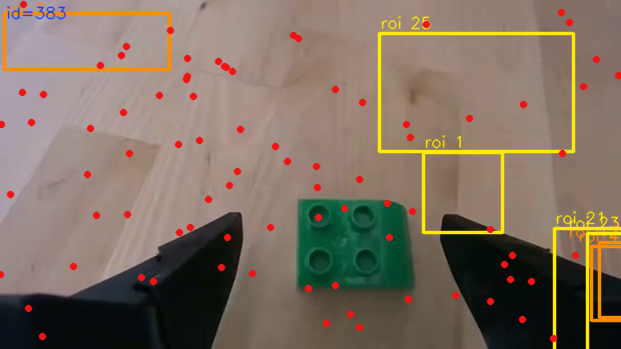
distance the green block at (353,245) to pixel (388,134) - 6.4 cm
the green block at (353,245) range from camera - 11.6 cm
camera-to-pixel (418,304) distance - 12.4 cm
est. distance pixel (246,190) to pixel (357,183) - 5.0 cm
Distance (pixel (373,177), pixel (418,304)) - 5.7 cm
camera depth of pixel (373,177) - 14.5 cm
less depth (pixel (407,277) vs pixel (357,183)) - Pixel (407,277)
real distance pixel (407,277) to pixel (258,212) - 6.5 cm
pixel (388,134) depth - 15.4 cm
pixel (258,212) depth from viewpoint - 13.5 cm
